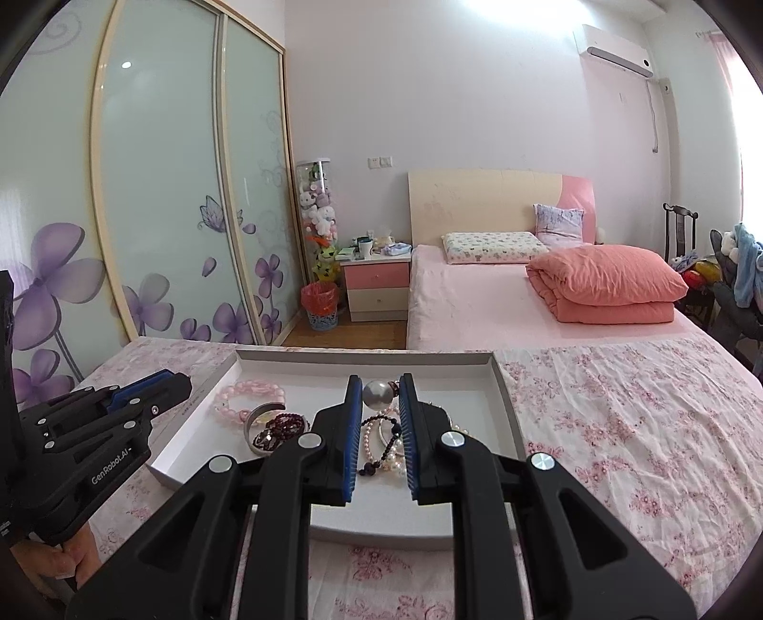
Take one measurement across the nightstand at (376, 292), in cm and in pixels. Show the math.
Physical size ~ 46.0 cm
Opposite edges: (375, 254), (378, 320)
Apparent size = sqrt((378 - 375)**2 + (320 - 254)**2) = 66 px
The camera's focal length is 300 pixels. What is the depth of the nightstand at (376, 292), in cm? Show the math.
Depth = focal length * physical size / apparent size = 300 * 46.0 / 66 = 209.1 cm
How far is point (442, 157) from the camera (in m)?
1.88
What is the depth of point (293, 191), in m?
2.06
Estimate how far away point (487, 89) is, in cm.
160.5
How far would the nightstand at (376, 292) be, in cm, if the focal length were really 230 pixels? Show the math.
Depth = focal length * physical size / apparent size = 230 * 46.0 / 66 = 160.3 cm
